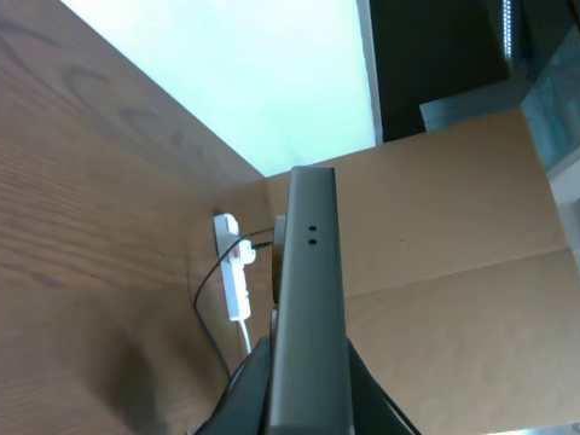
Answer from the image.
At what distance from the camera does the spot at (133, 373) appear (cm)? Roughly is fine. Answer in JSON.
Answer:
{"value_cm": 46}
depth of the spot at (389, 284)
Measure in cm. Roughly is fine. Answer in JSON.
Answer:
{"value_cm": 108}
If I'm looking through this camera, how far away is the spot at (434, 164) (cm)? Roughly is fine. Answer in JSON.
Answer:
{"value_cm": 110}
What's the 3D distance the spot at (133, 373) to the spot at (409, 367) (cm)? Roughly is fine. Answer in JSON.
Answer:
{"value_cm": 78}
